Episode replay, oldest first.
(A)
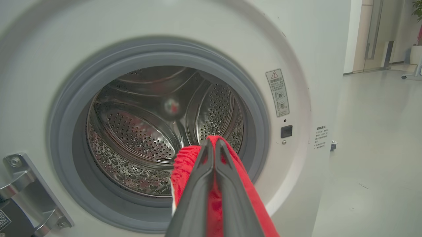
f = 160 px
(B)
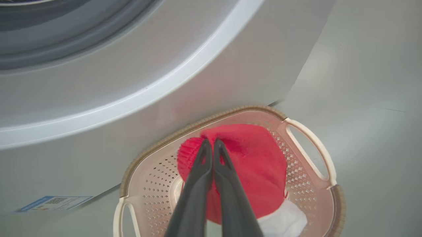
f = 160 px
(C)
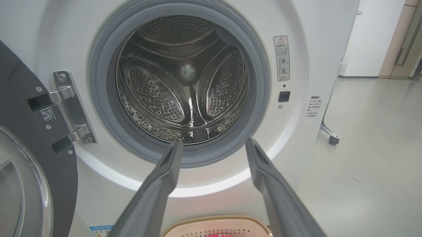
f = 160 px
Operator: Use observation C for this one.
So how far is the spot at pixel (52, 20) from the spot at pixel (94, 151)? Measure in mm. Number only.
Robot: 227
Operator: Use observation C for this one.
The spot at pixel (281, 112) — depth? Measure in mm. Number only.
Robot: 326
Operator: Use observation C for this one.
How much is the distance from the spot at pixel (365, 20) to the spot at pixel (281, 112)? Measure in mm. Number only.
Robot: 2693
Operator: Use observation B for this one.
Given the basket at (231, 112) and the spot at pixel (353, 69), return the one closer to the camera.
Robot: basket at (231, 112)
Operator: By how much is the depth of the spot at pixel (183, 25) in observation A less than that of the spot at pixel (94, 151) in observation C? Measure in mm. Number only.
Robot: 128
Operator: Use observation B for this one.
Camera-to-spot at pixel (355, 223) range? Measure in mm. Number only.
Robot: 281
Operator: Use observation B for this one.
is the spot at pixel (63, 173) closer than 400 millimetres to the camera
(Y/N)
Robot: Y.
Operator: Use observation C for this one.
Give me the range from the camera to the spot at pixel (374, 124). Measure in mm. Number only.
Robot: 1175
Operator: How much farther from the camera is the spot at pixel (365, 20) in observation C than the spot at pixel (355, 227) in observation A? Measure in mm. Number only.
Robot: 1394
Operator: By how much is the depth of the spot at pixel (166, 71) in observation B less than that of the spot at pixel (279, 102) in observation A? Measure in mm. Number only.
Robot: 68
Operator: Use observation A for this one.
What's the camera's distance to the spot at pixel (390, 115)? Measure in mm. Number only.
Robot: 1224
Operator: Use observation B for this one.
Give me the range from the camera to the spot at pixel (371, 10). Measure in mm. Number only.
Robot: 562
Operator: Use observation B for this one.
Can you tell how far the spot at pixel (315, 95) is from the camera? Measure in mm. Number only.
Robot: 416
